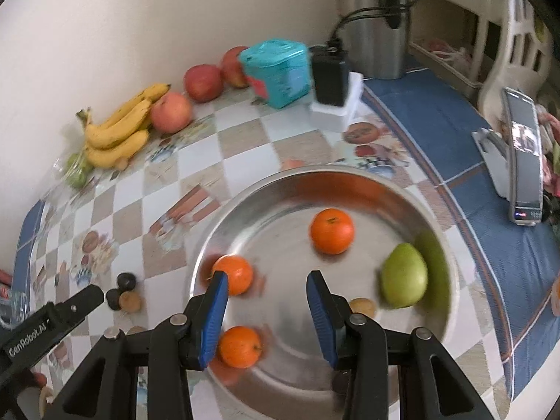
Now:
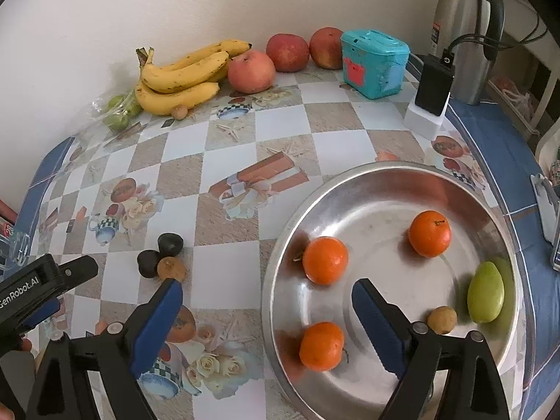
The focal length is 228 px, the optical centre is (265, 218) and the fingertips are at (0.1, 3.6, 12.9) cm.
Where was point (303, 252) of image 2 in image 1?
[216, 270]
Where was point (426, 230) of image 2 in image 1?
[321, 230]
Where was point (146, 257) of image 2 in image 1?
[112, 295]
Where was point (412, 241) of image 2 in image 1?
[314, 241]
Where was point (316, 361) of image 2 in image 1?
[233, 361]
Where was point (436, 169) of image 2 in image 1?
[337, 164]
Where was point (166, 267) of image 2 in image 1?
[124, 300]
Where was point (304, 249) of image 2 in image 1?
[216, 268]
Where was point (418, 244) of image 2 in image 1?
[319, 244]
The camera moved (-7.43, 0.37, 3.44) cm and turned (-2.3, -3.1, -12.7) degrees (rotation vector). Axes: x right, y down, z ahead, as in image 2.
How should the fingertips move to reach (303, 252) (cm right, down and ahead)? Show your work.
Match in image 1: (216, 270)
Lens distortion: small
With the camera's turn undone = (216, 270) rotated by (2.3, 3.1, 12.7) degrees = (220, 250)
Disparity in x = 220 − 303 = -83 px
Pixels from centre = 220 − 265 = -45 px
Depth = (focal length × move right − pixels from centre × move ahead) ÷ disparity = (228 × (-7.43) − (-45) × 3.44) ÷ (-83) = (-1694.04 − (-154.8)) ÷ (-83) = -1539.24 ÷ (-83) = 18.5 cm
Right of the camera = (x − centre x) × depth ÷ focal length = (303 − 265) × 18.5 ÷ 228 = 3.1 cm
Down from the camera = (y − centre y) × depth ÷ focal length = (252 − 218) × 18.5 ÷ 228 = 2.8 cm
From the fingertips = (right, down, depth) − fingertips = (3.1, 2.8, 18.5) − (0.1, 3.6, 12.9) = (3.0, -0.8, 5.6) cm
Between the fingers? no
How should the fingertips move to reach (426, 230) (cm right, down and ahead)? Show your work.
Match in image 1: (321, 230)
Lens distortion: too large to triangulate
Depth ≈ 14.7 cm
Right of the camera ≈ 12.7 cm
Down from the camera ≈ 0.9 cm
From the fingertips = (right, down, depth) − fingertips = (12.7, 0.9, 14.7) − (0.1, 3.6, 12.9) = (12.6, -2.7, 1.8) cm
Between the fingers? no
